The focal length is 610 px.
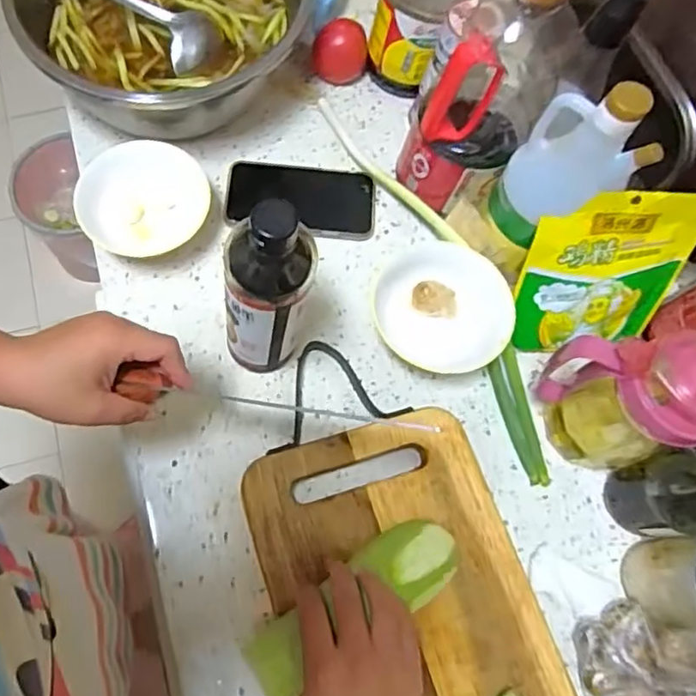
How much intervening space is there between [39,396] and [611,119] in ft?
1.419

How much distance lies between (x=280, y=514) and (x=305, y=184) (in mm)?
453

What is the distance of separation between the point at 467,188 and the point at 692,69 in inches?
7.67

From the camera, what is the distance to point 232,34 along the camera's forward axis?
61.7 cm

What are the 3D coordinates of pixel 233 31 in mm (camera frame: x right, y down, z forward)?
(-124, -332, 617)

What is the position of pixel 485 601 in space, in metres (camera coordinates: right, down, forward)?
(0.101, 0.198, 0.516)

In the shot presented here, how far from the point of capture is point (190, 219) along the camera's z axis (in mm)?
589

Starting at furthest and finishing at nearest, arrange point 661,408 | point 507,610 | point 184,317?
1. point 184,317
2. point 507,610
3. point 661,408

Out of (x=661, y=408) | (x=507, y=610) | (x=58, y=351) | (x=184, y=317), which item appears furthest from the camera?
(x=184, y=317)

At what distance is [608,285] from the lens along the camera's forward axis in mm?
566

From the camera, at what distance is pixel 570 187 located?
1.684 ft

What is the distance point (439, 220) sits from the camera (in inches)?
24.11

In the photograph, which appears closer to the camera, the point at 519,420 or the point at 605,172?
the point at 605,172

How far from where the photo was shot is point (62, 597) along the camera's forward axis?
35.6 centimetres

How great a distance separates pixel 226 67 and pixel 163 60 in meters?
0.066

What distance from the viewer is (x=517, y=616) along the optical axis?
0.517 meters

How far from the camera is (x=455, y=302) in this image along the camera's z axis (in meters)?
0.584

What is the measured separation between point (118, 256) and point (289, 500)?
28.4cm

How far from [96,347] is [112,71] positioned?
352mm

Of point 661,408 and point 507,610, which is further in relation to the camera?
point 507,610

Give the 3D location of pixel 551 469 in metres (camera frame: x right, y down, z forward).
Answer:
(0.172, 0.107, 0.586)

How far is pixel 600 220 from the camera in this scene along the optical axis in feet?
1.721

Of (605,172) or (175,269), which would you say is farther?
(175,269)
